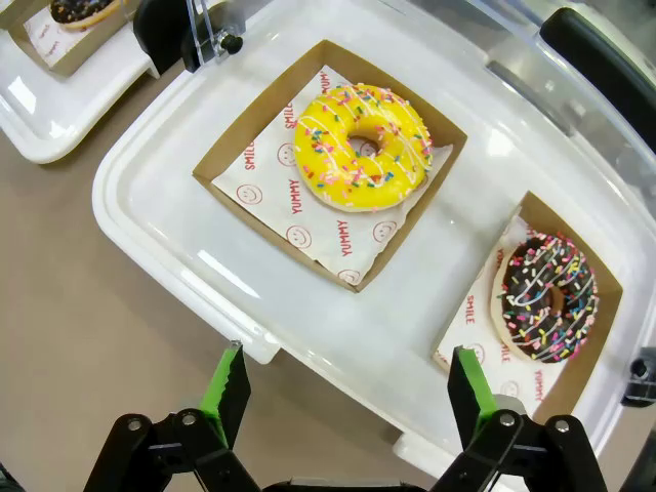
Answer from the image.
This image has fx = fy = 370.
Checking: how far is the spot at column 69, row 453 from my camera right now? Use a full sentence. Seen from the camera, the spot at column 69, row 453 lies at a depth of 8.4 inches.
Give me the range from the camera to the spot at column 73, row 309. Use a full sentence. The estimated depth of the spot at column 73, row 309 from the camera is 9.1 inches.
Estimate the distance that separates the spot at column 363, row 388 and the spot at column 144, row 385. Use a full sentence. The real-world distance between the spot at column 363, row 388 and the spot at column 144, row 385 is approximately 6.0 inches.
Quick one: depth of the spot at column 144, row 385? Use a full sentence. Along the camera's viewing axis, the spot at column 144, row 385 is 9.1 inches out.
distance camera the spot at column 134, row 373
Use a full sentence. The depth of the spot at column 134, row 373 is 9.1 inches.
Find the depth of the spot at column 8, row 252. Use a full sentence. Looking through the camera, the spot at column 8, row 252 is about 9.1 inches away.
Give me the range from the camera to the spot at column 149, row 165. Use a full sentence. The z-distance from the camera to the spot at column 149, row 165 is 9.4 inches.
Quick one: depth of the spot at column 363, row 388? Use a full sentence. The camera sees the spot at column 363, row 388 at a depth of 9.1 inches.
